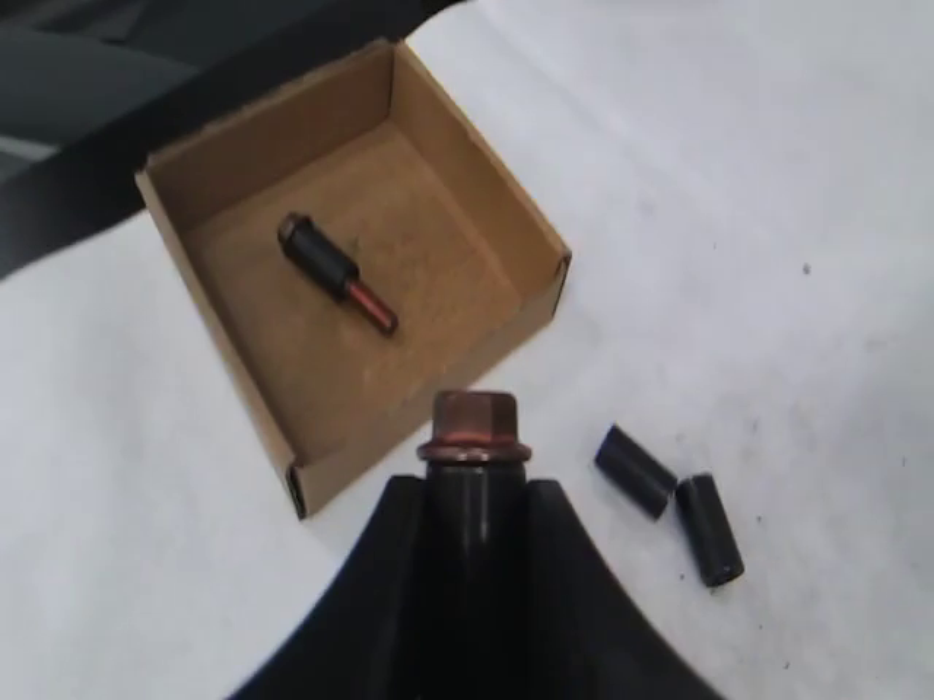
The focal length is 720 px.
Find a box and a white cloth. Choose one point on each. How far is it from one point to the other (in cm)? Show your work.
Box: pixel (361, 145), depth ≈ 38.5 cm
White cloth: pixel (715, 149), depth ≈ 41.4 cm
Gap in the image plane ≈ 19.9 cm
Depth gap = 41.4 - 38.5 = 2.9 cm
Straight-line distance = √(gap in the image plane² + depth gap²) = √(19.9² + 2.9²) = 20.1 cm
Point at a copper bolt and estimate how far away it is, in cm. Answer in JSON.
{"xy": [475, 423], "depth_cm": 11.5}
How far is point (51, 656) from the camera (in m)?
0.260
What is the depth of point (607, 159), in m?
0.404
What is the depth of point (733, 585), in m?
0.294
